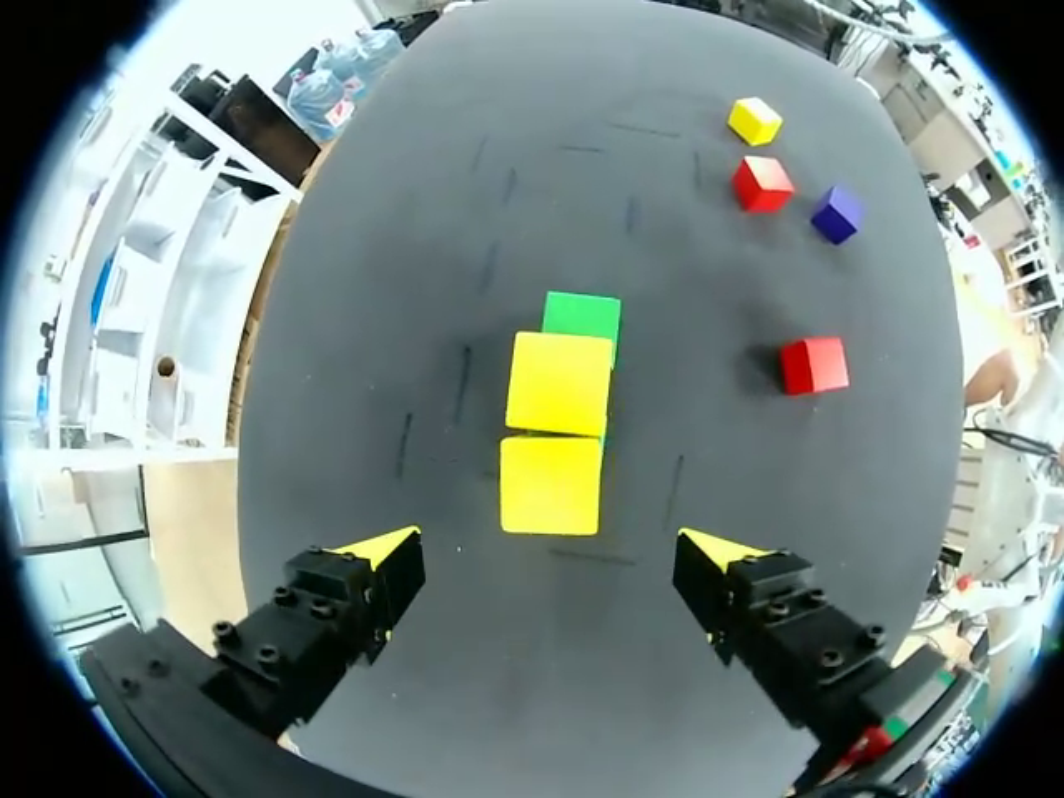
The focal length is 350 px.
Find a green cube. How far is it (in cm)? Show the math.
Position in the image: (571, 315)
Edges: (542, 319), (616, 330)
Size in pixels = √((616 − 542)² + (330 − 319)²) = 75 px
True size ≈ 3.0 cm
Distance = focal length × true size ÷ size in pixels = 350 × 3.0 ÷ 75 = 14.0 cm
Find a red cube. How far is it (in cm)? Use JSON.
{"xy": [815, 361], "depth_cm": 15.1}
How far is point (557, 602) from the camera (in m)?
0.188
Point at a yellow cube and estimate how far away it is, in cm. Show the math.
Position in the image: (559, 373)
Edges: (511, 379), (607, 388)
Size in pixels = √((607 − 511)² + (388 − 379)²) = 96 px
True size ≈ 3.0 cm
Distance = focal length × true size ÷ size in pixels = 350 × 3.0 ÷ 96 = 10.9 cm
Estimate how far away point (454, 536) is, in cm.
19.6
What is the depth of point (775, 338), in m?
0.182
